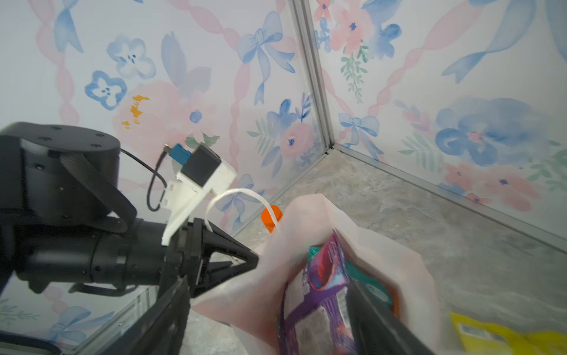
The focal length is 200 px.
Using the camera on my hand, how far up or down is the purple packet at (x=316, y=332) from where I point? Reply in plain English.
=> Roughly 0.181 metres down.
my fingertips and the yellow packet at (x=485, y=338), less than 0.18 metres apart?
=> nope
Depth reading at the purple packet at (x=316, y=332)? Reply in plain English.
=> Depth: 0.244 metres.
Sideways move to line up with the purple packet at (x=316, y=332), please. Reply in plain English.
=> 0.061 metres to the right, roughly.
